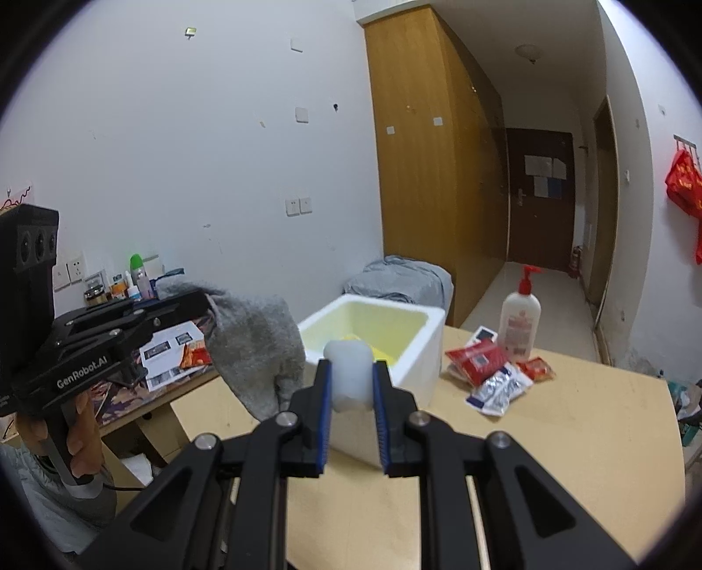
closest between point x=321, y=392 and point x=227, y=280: point x=321, y=392
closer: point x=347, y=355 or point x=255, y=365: point x=347, y=355
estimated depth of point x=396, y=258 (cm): 195.1
